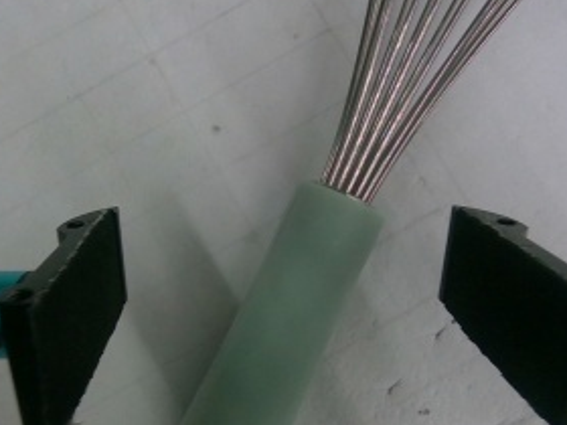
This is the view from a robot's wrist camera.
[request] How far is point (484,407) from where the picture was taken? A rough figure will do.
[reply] I'd say 12 cm.
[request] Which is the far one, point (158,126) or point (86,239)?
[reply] That would be point (158,126).
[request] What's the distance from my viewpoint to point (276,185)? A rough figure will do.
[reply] Around 12 cm.
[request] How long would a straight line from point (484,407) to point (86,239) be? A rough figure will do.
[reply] Roughly 11 cm in a straight line.
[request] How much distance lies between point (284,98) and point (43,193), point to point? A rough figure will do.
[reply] I get 7 cm.
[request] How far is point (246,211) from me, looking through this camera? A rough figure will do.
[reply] It's roughly 12 cm from the lens.
